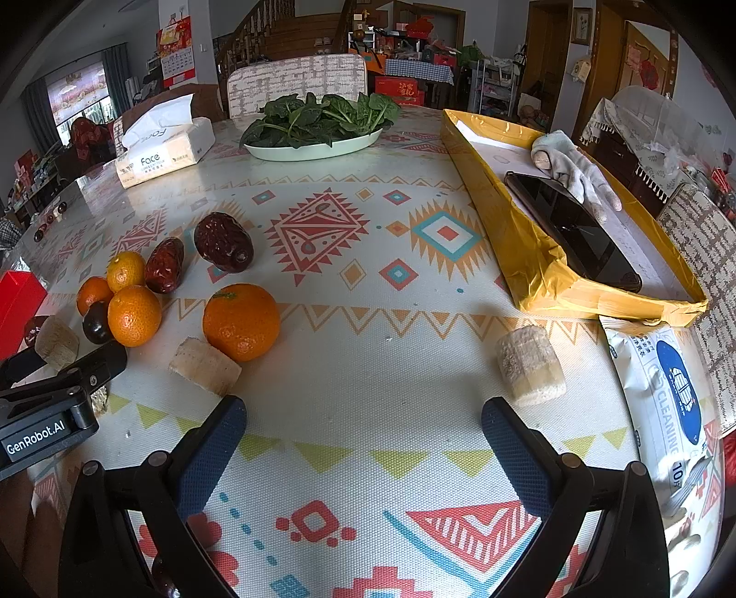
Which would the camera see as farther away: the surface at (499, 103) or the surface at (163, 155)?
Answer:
the surface at (499, 103)
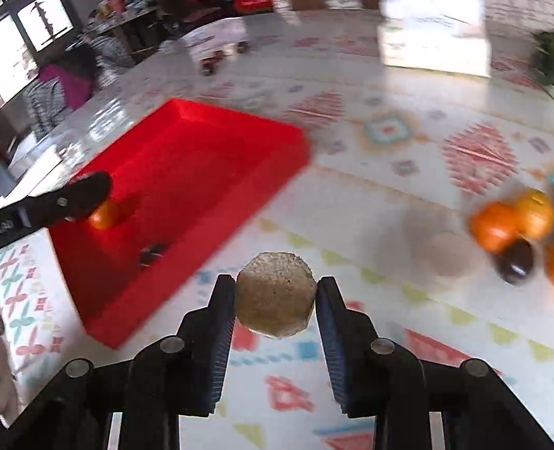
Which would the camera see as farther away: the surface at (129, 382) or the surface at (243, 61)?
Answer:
the surface at (243, 61)
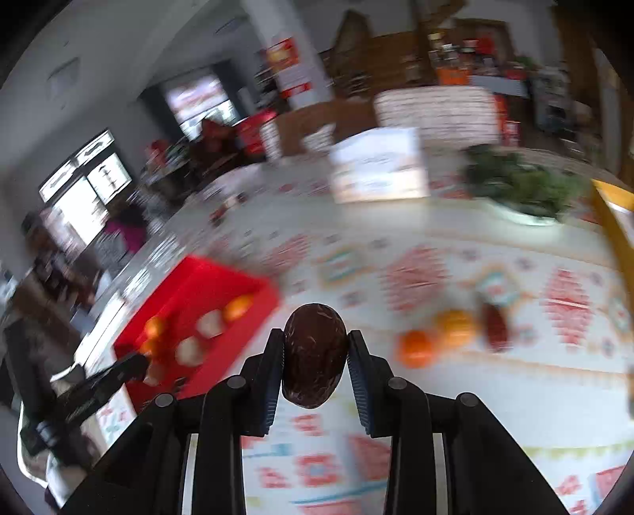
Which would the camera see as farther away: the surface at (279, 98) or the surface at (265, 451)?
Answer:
the surface at (279, 98)
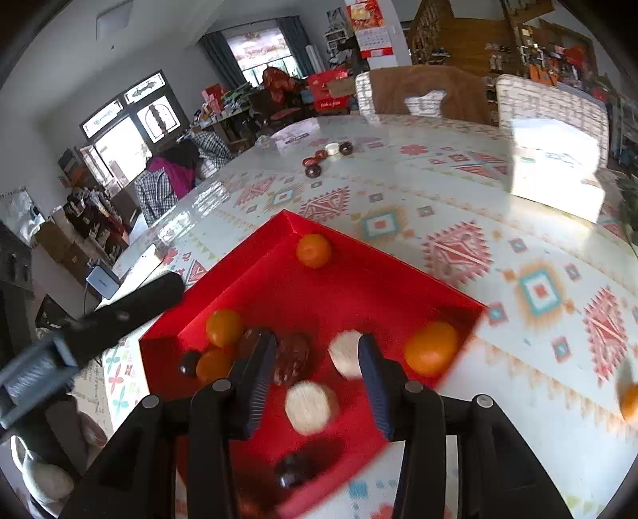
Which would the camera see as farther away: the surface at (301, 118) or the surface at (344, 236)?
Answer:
the surface at (301, 118)
